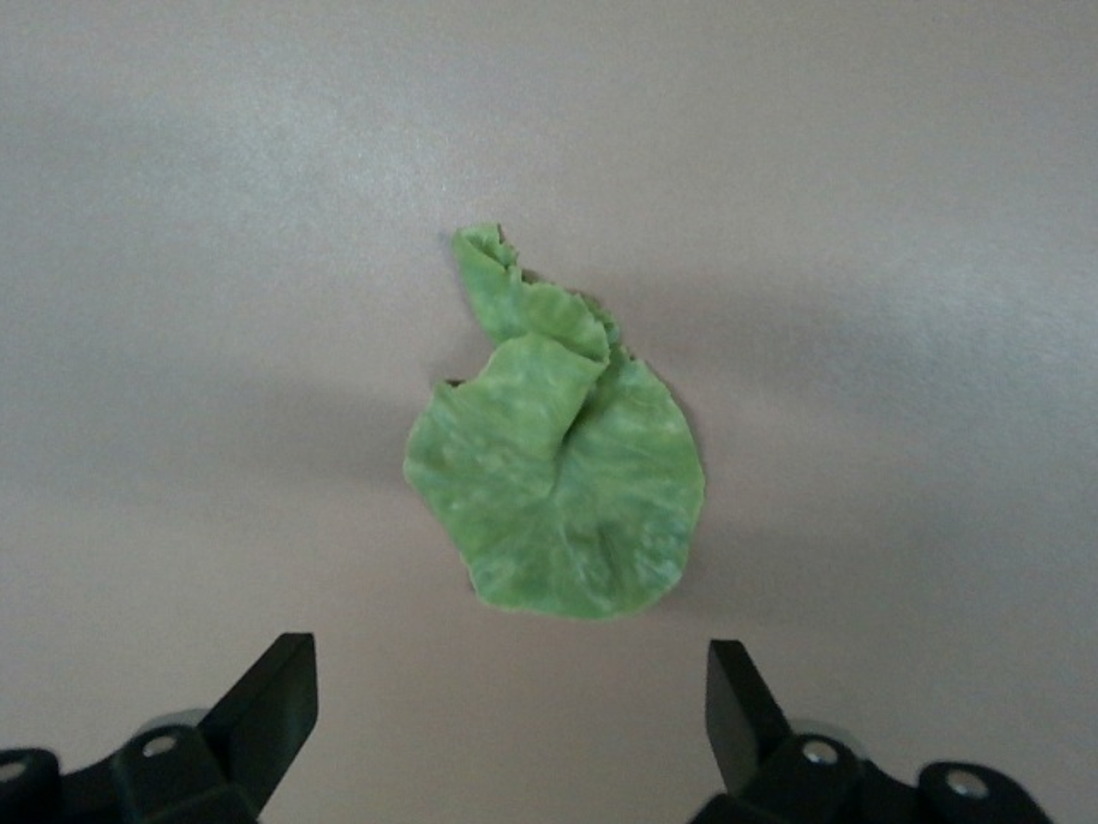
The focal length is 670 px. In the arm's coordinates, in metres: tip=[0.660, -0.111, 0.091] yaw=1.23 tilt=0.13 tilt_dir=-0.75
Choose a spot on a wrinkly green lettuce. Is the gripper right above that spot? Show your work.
Wrinkly green lettuce: at (555, 462)
Going straight down, the gripper lands at: (540, 532)
Gap right in the image ≈ 0.006 m
Gap up in the image ≈ 0.028 m
Image right, in the arm's axes = (cos(yaw), sin(yaw)) = (cos(1.23), sin(1.23)) = (0.334, 0.942)
Image up, in the arm's axes = (-sin(yaw), cos(yaw)) = (-0.942, 0.334)
Move = gap right · image right + gap up · image up = 0.006 · (0.334, 0.942) + 0.028 · (-0.942, 0.334) = (-0.024, 0.015) m
Target = tip + move = (0.660, -0.111) + (-0.024, 0.015) = (0.636, -0.096) m
Length of the move = √((-0.024)² + 0.015²) = 0.028 m
Lined up (within 0.02 m)? 0.028 ≥ 0.02, so no
